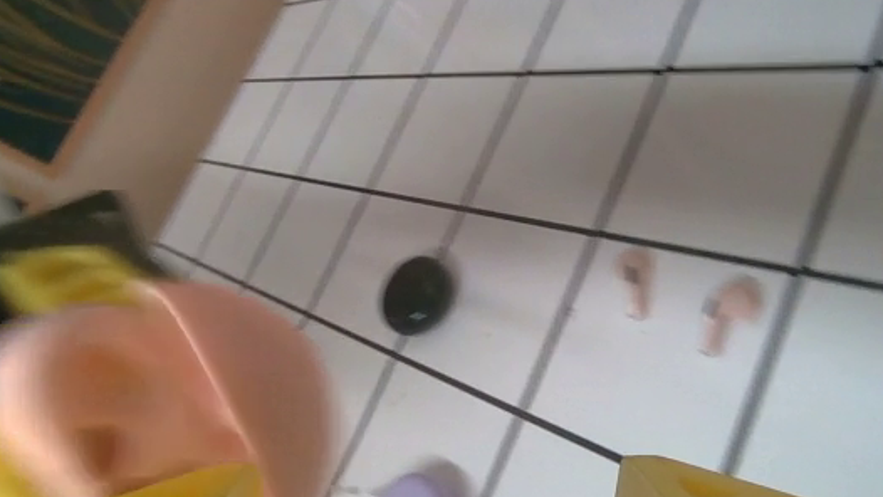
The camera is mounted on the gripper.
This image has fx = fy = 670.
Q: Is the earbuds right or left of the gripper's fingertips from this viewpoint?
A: Right.
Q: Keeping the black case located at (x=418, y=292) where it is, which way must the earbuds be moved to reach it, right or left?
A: Left.
